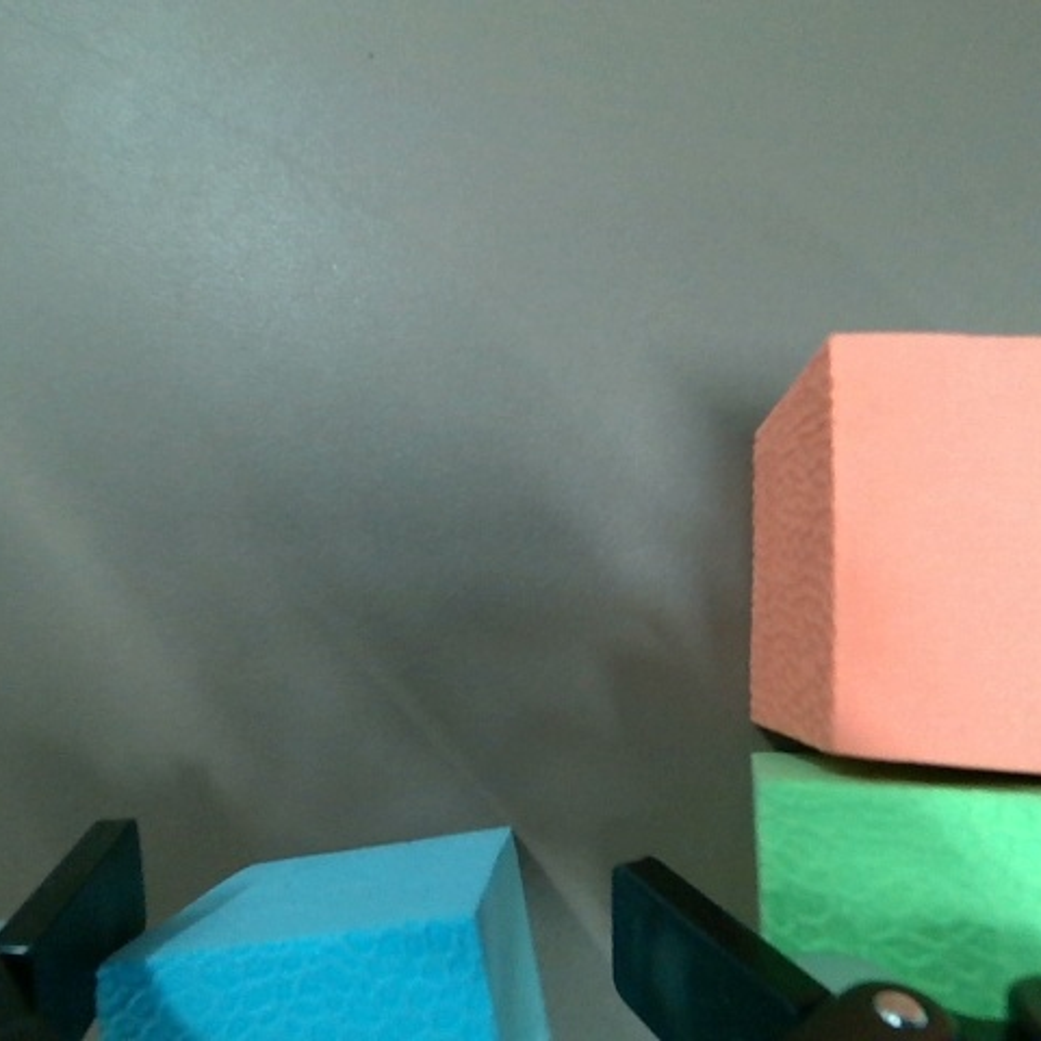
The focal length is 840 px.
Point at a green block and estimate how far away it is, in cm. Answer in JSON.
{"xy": [968, 883], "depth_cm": 11.1}
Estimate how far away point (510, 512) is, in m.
0.183
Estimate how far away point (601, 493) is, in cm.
18.0
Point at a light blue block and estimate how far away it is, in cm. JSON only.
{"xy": [400, 942], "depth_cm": 11.1}
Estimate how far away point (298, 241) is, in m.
0.203
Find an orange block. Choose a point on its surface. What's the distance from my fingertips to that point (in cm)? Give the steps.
Where the fingertips would meet: at (390, 829), depth ~ 16.4 cm
Orange block: at (944, 478), depth ~ 11.2 cm
Ahead = object depth - fingertip depth = 11.2 - 16.4 = -5.2 cm
Right of the fingertips ~ 7.8 cm
Down from the fingertips ~ -6.6 cm
Total distance = sqrt(ahead**2 + right**2 + down**2) = sqrt((-5.2)**2 + 7.8**2 + (-6.6)**2) = 11.5 cm
